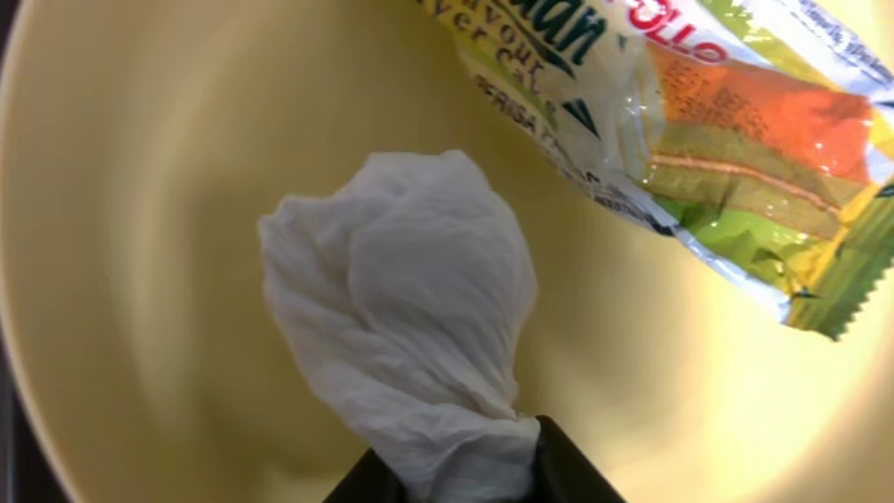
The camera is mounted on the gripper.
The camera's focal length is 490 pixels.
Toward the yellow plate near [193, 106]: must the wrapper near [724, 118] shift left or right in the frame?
left

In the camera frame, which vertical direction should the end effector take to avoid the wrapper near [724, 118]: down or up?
down

